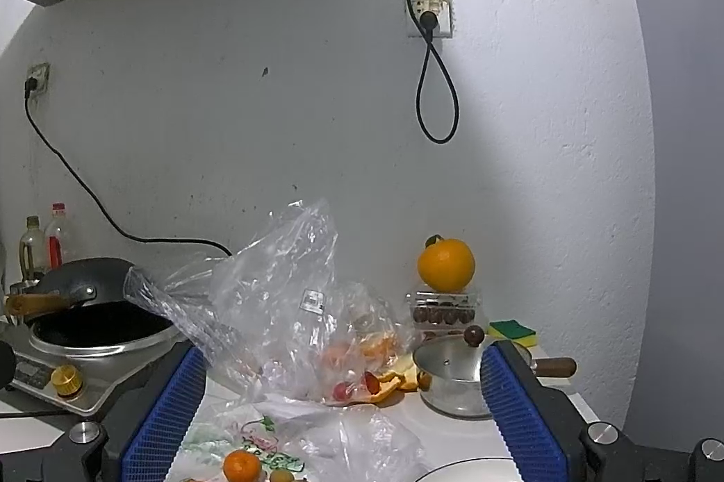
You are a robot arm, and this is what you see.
If the robot picked up the large orange at (446, 262), it would carry it to the induction cooker at (98, 330) by moving it to the left in the frame.
Moving the crumpled bag at (278, 302) over to the induction cooker at (98, 330) requires a horizontal shift in the frame to the left.
